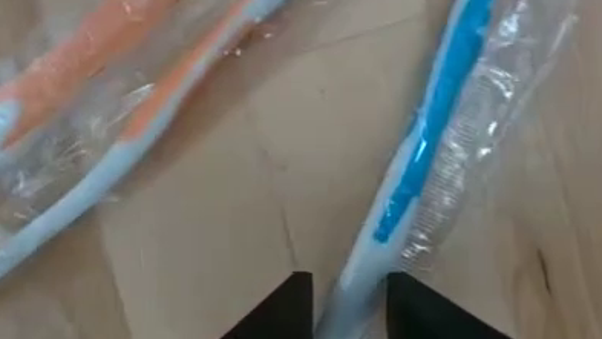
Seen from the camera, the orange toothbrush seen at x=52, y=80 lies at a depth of 11.9cm.
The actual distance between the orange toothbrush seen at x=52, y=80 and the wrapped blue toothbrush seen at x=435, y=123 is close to 8.9cm.
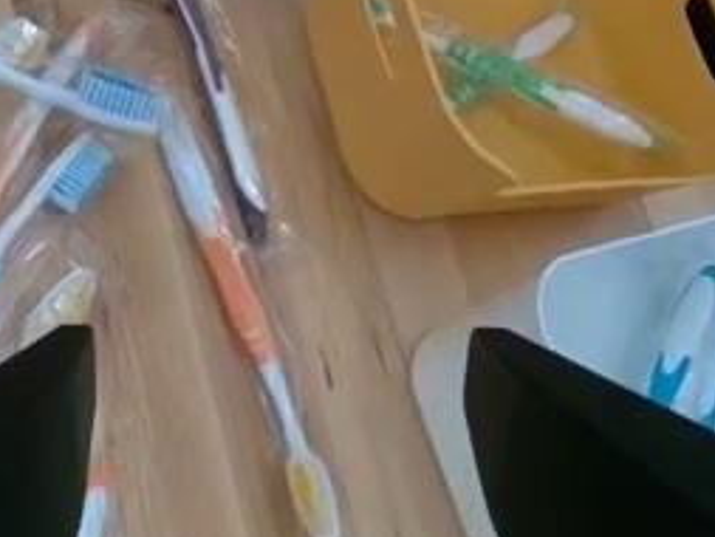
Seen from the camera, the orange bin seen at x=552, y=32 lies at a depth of 47.8cm.
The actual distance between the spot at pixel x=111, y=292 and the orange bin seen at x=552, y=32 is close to 27.6cm.
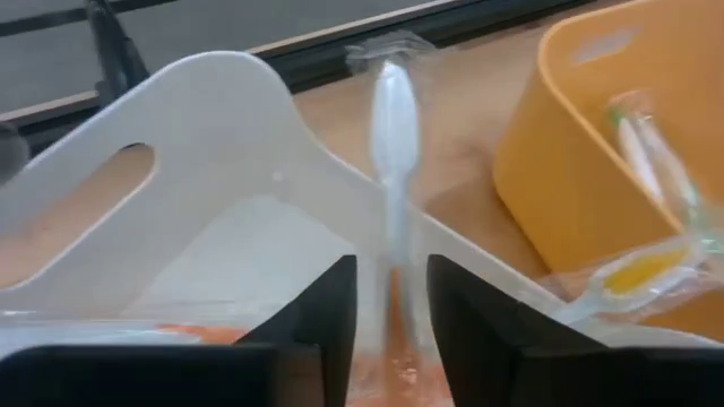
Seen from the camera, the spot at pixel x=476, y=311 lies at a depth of 7.2cm.
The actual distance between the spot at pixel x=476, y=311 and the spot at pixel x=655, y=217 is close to 8.0cm.
